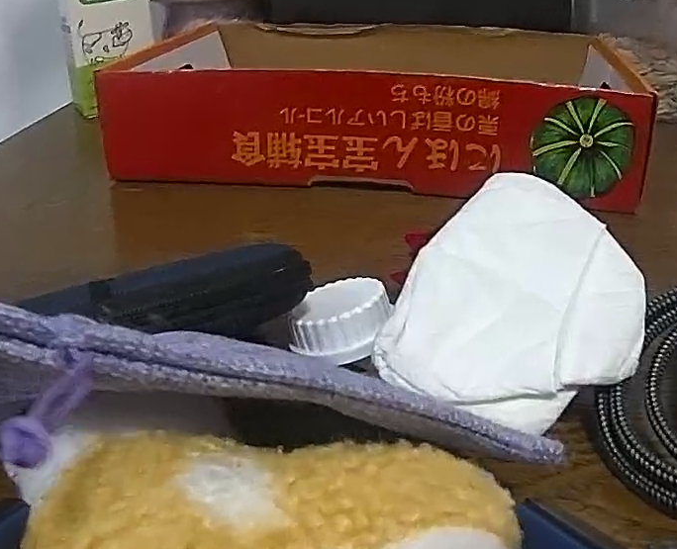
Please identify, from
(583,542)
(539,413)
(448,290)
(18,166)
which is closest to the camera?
(583,542)

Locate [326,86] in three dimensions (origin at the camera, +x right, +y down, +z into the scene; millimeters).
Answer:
(-6, -104, 400)

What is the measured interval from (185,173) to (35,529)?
0.347 metres

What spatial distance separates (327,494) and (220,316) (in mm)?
129

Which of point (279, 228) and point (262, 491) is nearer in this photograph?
point (262, 491)

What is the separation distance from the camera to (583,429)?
0.229 m

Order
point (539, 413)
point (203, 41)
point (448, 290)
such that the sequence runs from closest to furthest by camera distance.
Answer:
1. point (539, 413)
2. point (448, 290)
3. point (203, 41)

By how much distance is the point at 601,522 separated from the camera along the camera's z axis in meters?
0.193

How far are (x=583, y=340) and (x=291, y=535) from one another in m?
0.140

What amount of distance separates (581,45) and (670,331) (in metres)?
0.408

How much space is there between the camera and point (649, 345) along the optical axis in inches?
9.59

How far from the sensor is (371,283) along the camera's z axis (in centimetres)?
26.9

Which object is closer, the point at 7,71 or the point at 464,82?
the point at 464,82

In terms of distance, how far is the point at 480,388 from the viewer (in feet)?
0.694

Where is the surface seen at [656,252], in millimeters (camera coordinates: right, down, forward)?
(165, -13, 359)

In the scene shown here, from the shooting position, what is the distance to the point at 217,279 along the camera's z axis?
0.247 m

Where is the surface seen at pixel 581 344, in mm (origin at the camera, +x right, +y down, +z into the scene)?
(76, 21, 223)

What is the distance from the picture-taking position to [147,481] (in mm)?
118

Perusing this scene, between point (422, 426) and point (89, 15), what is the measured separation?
550mm

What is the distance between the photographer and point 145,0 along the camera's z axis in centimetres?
59.9

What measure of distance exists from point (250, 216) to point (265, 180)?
0.142 ft

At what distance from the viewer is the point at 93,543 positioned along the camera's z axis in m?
0.107

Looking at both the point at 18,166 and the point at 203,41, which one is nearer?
the point at 18,166
